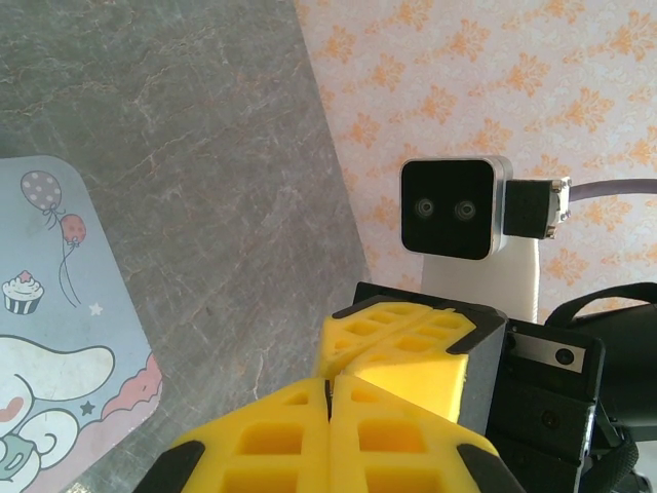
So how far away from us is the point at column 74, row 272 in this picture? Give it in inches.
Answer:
The depth is 6.8 in.
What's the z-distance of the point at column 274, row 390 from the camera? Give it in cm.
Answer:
39.6 cm or so.
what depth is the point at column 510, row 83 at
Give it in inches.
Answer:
Close to 22.2 in.
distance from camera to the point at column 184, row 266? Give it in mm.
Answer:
I'd say 325 mm.
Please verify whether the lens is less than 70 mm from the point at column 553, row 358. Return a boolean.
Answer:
false
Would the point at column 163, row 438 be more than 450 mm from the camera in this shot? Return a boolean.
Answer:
false
